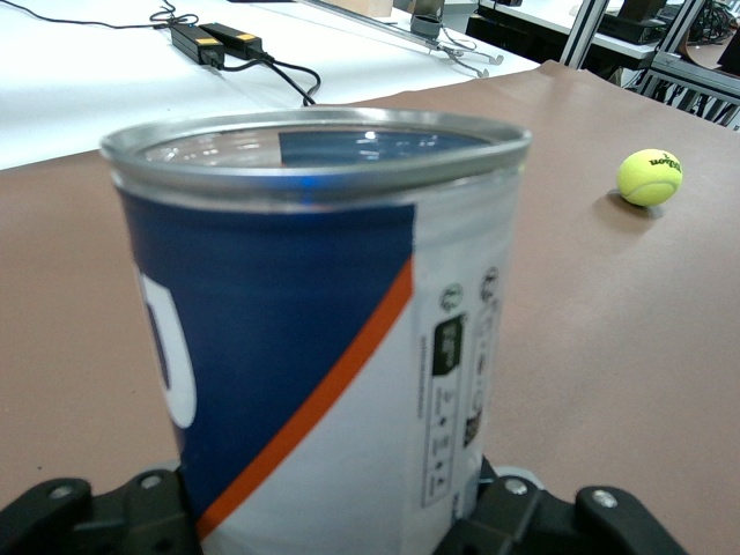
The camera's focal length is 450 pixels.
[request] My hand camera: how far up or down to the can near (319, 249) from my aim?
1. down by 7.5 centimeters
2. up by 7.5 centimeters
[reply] 2
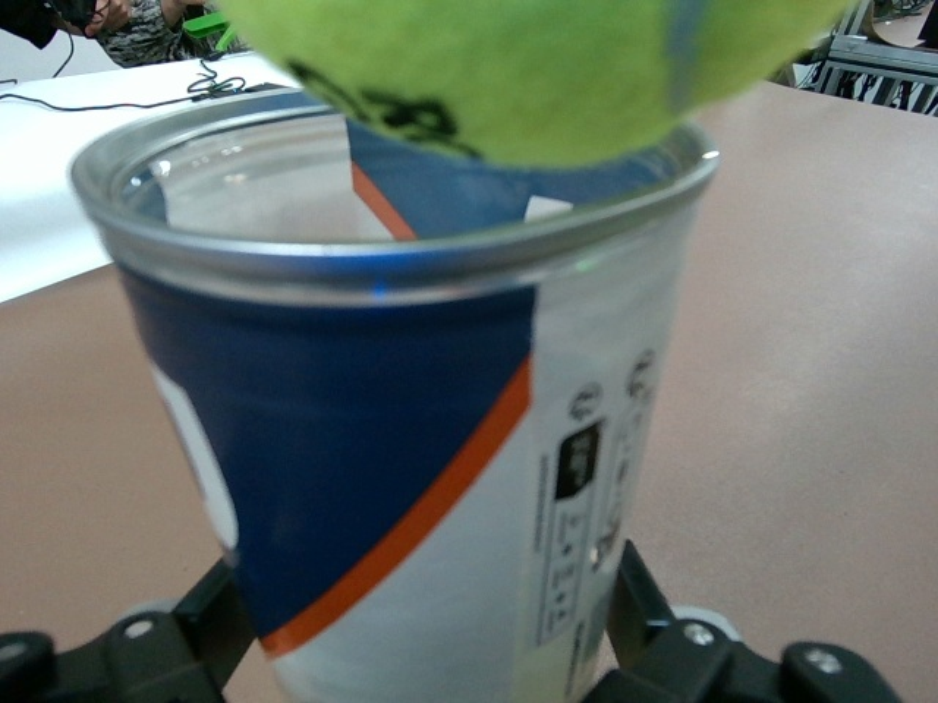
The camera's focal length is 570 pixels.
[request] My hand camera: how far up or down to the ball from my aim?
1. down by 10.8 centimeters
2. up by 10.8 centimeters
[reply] 2
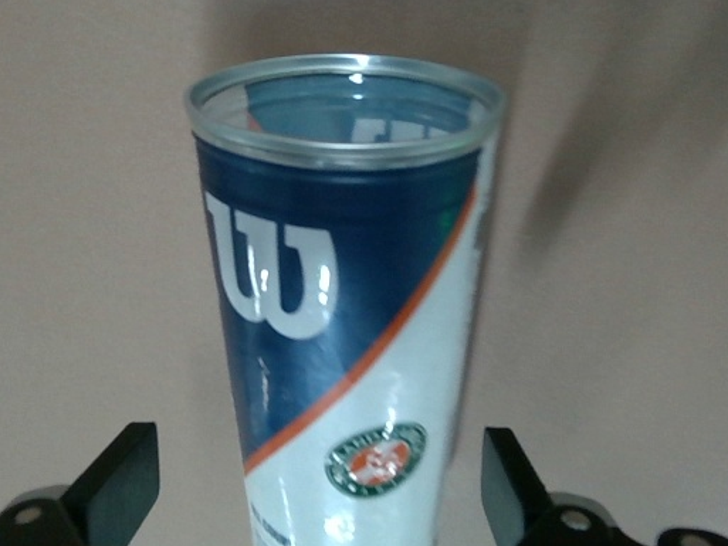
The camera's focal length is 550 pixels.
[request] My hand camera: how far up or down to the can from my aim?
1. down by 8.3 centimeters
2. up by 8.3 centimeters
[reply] 2
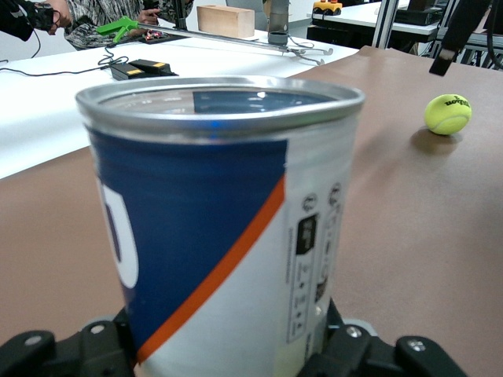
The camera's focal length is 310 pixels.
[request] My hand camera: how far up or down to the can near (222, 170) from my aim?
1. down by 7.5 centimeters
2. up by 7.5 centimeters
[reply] 2
